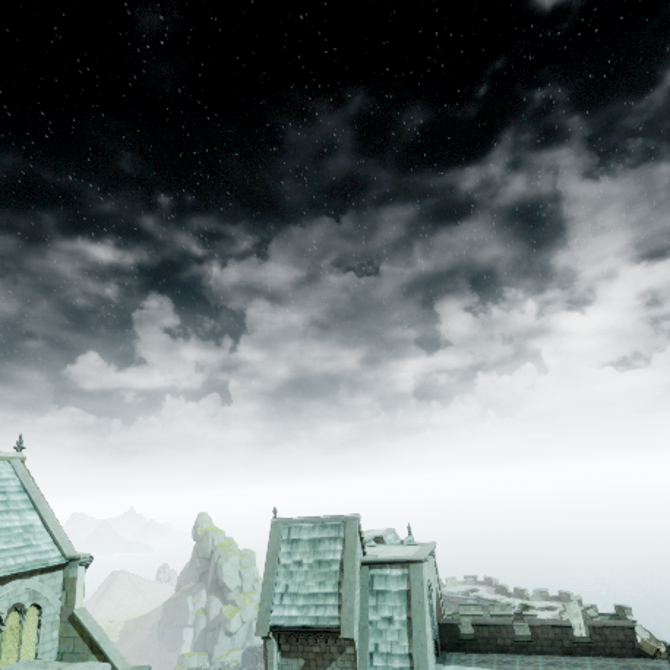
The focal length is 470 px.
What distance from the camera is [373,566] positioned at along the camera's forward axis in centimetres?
2611

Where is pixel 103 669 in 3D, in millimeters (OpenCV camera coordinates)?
(-10730, 15539, 20770)

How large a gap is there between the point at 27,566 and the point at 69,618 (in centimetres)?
366

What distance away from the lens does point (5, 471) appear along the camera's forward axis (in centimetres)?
2582

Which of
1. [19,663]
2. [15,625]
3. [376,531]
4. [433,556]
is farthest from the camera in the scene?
[376,531]

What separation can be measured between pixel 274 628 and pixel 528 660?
47.8 ft

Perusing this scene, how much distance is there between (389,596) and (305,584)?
4717 millimetres

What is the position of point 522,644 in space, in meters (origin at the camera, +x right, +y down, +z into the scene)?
(11.04, 18.28, 26.62)

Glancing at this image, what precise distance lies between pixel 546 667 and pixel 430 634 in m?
6.27

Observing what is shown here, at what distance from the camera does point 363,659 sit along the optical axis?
2322 centimetres

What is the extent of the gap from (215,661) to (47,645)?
2650 inches

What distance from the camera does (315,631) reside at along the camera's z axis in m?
23.7

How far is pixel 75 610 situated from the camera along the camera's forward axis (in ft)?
74.6

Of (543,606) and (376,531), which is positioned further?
(543,606)

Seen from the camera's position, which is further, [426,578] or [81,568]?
[426,578]

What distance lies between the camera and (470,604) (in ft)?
152

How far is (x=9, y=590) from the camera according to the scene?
822 inches

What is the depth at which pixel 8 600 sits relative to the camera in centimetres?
2075

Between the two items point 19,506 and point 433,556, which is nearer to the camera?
point 19,506

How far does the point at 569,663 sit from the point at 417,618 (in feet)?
30.4

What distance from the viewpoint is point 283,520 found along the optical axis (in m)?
28.1

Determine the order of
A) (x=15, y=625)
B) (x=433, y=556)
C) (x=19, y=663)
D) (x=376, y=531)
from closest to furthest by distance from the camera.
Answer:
(x=19, y=663) < (x=15, y=625) < (x=433, y=556) < (x=376, y=531)

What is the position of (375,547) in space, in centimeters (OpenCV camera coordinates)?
(272, 1453, 3094)
